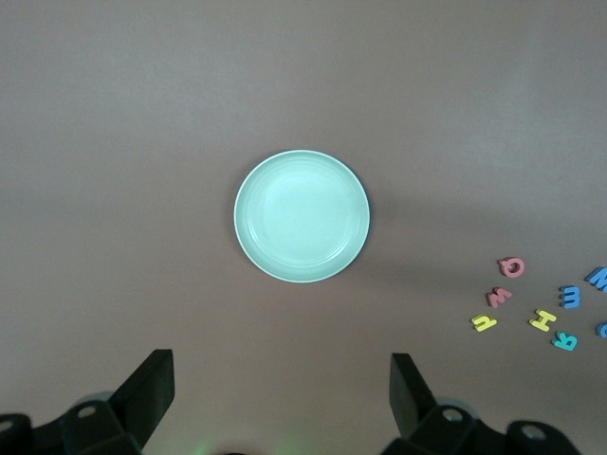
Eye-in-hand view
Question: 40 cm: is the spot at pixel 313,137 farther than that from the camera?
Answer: Yes

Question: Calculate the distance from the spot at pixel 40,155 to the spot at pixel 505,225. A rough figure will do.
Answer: 71 cm

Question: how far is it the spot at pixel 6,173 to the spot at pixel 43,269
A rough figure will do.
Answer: 16 cm

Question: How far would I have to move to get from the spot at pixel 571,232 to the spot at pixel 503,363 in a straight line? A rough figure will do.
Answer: 24 cm

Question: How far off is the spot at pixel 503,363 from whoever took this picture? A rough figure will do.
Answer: 63 cm

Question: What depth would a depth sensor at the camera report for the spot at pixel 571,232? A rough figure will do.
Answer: 57 cm

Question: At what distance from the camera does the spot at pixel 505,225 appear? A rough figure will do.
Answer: 57 cm

